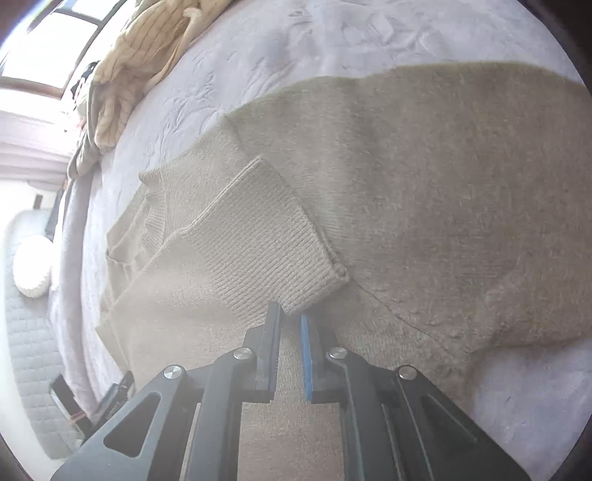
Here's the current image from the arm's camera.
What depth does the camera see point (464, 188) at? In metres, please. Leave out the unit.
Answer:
0.073
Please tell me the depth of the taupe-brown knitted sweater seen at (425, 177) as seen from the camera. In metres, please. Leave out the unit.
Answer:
0.082
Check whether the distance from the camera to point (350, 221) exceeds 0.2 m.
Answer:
No
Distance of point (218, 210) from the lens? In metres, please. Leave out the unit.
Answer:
0.127
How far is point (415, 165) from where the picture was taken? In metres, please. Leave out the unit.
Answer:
0.084
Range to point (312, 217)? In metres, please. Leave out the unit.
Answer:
0.108
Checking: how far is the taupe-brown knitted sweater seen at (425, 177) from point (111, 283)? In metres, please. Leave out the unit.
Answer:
0.334
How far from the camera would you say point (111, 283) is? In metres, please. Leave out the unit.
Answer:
0.227
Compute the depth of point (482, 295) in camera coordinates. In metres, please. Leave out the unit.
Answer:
0.067
